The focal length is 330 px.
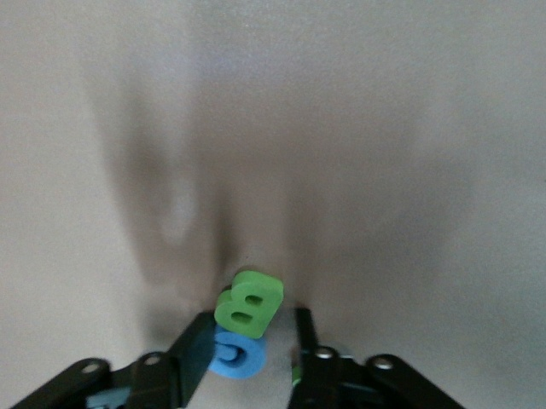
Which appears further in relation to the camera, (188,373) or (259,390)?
(259,390)

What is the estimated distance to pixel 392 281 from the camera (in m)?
0.143

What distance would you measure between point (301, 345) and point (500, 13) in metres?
0.128

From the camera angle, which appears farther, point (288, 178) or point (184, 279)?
point (184, 279)

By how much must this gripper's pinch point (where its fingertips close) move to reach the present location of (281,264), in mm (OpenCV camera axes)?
(13, -35, -23)

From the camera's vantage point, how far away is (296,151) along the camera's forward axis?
0.119 meters

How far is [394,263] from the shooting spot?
139mm

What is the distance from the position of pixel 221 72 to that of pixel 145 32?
2.6cm

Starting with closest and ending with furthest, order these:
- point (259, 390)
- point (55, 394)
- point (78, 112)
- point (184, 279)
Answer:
1. point (55, 394)
2. point (78, 112)
3. point (184, 279)
4. point (259, 390)

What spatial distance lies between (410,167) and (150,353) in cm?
11.6

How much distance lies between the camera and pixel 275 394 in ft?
0.588

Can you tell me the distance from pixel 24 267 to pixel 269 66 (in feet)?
0.454

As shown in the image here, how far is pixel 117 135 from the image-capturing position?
119mm

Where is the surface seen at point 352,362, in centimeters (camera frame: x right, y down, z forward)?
(2.8, 5.6, 11.7)

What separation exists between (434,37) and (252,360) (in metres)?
0.146

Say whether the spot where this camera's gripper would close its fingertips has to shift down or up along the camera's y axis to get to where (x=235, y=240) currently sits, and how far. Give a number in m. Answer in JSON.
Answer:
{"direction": "up", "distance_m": 0.045}

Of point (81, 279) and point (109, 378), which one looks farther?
point (81, 279)

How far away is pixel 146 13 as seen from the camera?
0.102 meters

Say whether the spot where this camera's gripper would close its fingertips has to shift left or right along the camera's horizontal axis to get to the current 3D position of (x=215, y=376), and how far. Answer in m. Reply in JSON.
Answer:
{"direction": "left", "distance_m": 0.021}

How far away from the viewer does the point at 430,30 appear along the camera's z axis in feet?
0.332

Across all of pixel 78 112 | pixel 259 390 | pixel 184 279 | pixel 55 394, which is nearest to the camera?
pixel 55 394

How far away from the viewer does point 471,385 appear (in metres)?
0.171

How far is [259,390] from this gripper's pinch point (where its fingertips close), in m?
0.044

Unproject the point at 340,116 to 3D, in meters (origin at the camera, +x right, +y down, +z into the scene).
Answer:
(0.023, -0.031, 0.113)

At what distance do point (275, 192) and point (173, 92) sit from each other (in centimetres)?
5.0

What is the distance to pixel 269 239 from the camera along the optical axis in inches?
5.35

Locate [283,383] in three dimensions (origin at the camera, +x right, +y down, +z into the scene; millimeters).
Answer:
(5, 95, 175)
